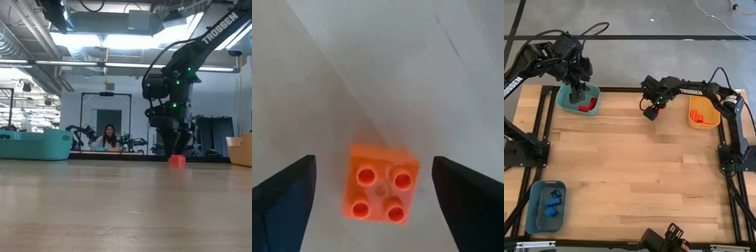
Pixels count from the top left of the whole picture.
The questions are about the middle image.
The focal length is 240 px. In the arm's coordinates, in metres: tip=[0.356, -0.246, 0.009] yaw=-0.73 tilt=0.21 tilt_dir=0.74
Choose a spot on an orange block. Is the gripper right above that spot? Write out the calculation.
Orange block: pixel (382, 194)
Where the gripper would land: (373, 172)
Error right in the picture ≈ 0.005 m
Error up in the picture ≈ -0.010 m
Picture right, in the arm's axes = (cos(yaw), sin(yaw)) = (cos(-0.73), sin(-0.73)) = (0.745, -0.667)
Picture up, in the arm's axes = (-sin(yaw), cos(yaw)) = (0.667, 0.745)
Move = error right * picture right + error up * picture up = 0.005 * (0.745, -0.667) + (-0.010) * (0.667, 0.745) = (-0.003, -0.011) m
New position = tip + move = (0.356, -0.246) + (-0.003, -0.011) = (0.353, -0.257) m
Length of the move = sqrt((-0.003)^2 + (-0.011)^2) = 0.011 m
Lined up (within 0.02 m)? 0.011 < 0.02, so yes
